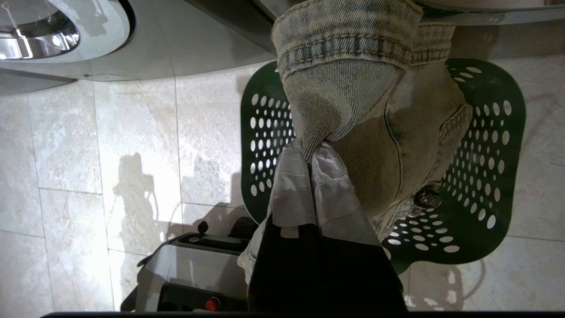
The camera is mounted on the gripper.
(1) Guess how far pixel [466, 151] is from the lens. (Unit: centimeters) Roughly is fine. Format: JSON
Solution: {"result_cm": 48}
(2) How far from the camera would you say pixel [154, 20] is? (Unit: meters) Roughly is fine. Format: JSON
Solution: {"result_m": 0.41}
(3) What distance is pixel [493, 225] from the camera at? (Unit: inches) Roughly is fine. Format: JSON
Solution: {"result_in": 16}
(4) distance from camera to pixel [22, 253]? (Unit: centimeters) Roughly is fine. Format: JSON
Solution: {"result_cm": 119}
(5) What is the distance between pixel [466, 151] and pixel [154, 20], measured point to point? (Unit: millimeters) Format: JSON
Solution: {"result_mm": 532}
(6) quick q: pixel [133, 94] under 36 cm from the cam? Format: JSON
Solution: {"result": false}
